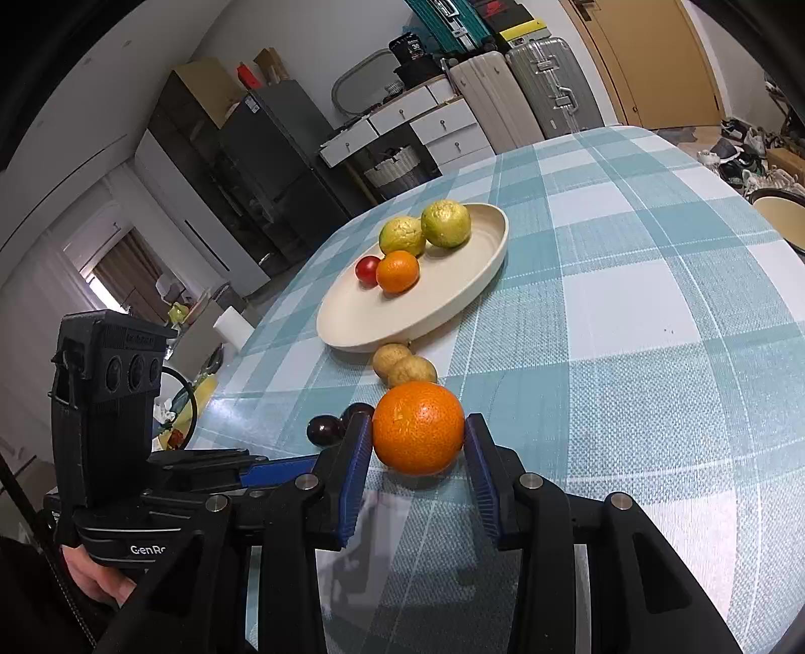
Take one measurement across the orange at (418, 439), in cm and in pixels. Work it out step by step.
Physical size ≈ 3.8 cm
Edge pixels: (418, 381), (418, 475)
Size in the image = 475 - 381 = 94 px
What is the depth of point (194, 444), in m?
0.35
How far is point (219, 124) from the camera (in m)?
1.50
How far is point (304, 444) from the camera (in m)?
0.21
